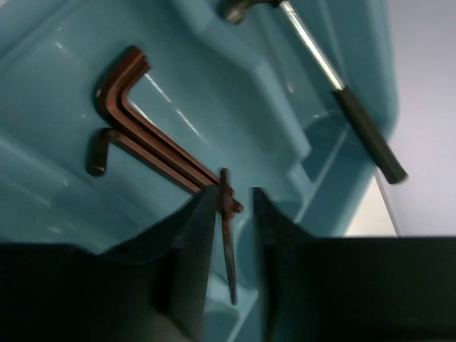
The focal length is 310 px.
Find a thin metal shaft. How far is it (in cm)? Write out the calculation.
Position in the image: (300, 29)
Edges: (283, 1), (341, 90)
Apparent span = √((341 - 283)² + (90 - 1)²) = 106 px
Physical span ≈ 8.8 cm
Depth = focal length × physical span / apparent span = 310 × 8.8 / 106 = 25.7 cm
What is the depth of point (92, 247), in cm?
19.5
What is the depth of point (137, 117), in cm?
19.0
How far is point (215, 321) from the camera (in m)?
0.273
